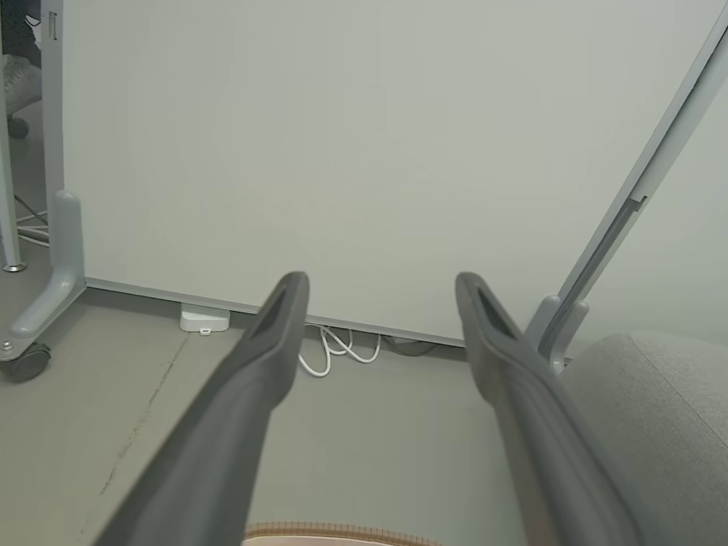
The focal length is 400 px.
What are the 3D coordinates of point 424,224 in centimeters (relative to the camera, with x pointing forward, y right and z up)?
(73.8, 11.6, 9.3)

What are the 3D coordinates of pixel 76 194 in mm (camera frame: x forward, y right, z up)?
(678, -478, 132)

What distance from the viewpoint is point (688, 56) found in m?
0.597

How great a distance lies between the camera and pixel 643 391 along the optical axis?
0.503 m

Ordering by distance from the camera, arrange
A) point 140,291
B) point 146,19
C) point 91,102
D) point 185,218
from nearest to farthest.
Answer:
point 146,19 → point 91,102 → point 185,218 → point 140,291

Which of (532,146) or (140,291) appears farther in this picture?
(140,291)

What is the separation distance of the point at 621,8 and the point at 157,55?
28.05 inches

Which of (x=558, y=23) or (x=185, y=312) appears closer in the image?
(x=558, y=23)

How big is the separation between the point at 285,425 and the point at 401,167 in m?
0.486

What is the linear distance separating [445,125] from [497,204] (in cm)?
18.5

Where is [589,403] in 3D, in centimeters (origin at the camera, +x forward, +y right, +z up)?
(57.5, 34.2, -19.9)

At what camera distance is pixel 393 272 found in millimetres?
791

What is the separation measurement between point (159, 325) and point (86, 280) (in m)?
0.153

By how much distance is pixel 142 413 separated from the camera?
2.122ft

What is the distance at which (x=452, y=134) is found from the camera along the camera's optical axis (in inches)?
25.73

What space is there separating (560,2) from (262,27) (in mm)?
451

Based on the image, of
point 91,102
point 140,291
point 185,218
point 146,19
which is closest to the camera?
point 146,19

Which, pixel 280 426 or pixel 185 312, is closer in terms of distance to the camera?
pixel 280 426

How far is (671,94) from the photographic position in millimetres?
631

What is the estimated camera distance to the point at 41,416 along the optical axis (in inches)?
23.72

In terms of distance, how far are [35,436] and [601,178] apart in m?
1.009

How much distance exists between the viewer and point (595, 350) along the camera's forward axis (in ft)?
2.012

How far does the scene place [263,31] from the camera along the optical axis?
565 millimetres
